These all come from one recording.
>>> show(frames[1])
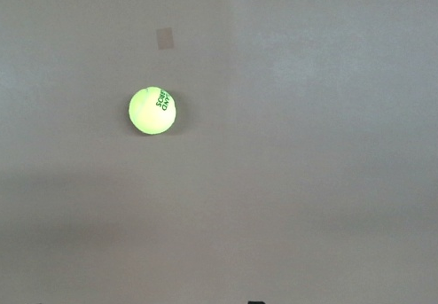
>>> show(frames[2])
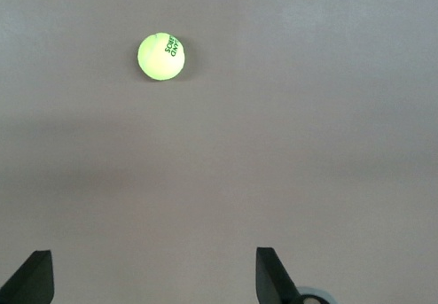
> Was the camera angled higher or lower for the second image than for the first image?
Lower
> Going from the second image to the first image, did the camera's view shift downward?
No
